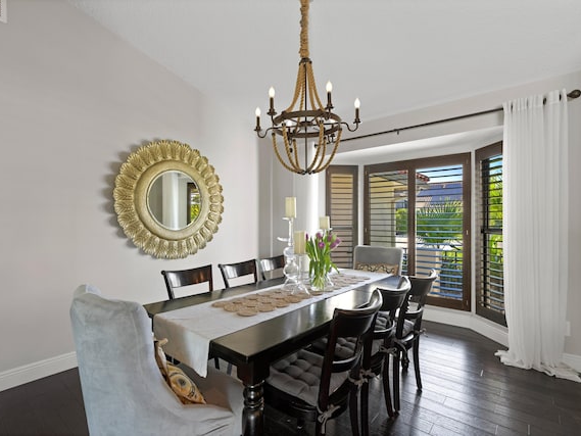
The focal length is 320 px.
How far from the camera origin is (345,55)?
9.44 feet

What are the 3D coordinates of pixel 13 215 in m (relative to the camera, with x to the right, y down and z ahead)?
(-2.14, -0.02, 2.37)

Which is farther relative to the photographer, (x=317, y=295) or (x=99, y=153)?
(x=99, y=153)

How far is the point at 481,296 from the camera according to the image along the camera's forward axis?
366 cm

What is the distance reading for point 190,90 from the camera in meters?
3.58

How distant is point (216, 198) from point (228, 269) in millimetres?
1349

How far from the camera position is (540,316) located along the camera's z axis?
9.09 ft

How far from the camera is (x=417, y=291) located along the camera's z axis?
7.11 ft

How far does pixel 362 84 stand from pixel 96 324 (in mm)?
3126

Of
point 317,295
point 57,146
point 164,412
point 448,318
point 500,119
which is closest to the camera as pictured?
point 164,412

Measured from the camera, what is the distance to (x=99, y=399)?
1.21 metres

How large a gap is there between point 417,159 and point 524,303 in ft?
6.81

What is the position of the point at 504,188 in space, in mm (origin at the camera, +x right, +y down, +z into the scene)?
(1987, -276, 2995)

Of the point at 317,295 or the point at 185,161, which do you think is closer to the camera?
the point at 317,295

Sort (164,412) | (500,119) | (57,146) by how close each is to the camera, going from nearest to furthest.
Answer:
(164,412), (57,146), (500,119)

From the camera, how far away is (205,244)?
3.67 meters

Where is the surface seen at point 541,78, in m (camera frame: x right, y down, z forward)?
(2.21, -1.24, 2.86)

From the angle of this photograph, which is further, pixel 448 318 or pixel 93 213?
pixel 448 318

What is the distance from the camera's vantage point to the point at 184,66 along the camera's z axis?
331 centimetres

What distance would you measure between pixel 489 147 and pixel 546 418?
2.56 m

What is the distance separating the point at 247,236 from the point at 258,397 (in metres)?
3.02

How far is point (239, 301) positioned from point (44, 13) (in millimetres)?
2842

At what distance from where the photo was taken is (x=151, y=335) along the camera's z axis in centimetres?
118
